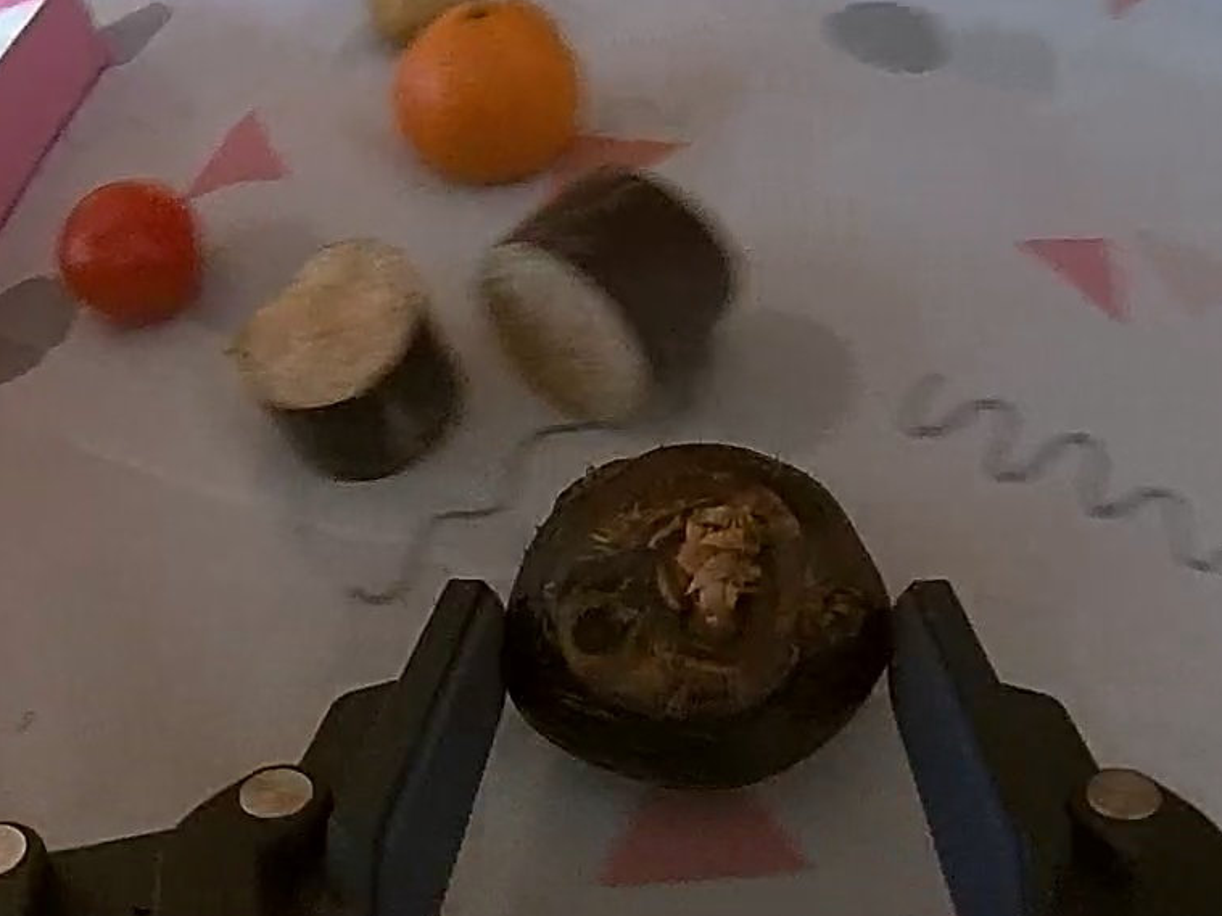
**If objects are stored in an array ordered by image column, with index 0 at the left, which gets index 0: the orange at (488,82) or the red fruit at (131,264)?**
The red fruit.

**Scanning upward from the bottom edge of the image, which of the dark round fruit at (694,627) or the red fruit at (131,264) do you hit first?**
The dark round fruit.

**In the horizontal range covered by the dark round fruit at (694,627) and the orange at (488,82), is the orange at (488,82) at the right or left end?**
Left.

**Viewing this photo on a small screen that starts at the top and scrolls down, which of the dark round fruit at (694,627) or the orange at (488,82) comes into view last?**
The dark round fruit.

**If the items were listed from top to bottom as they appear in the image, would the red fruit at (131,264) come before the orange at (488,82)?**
No.

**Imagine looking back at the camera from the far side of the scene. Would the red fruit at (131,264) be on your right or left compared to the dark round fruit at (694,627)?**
Right.

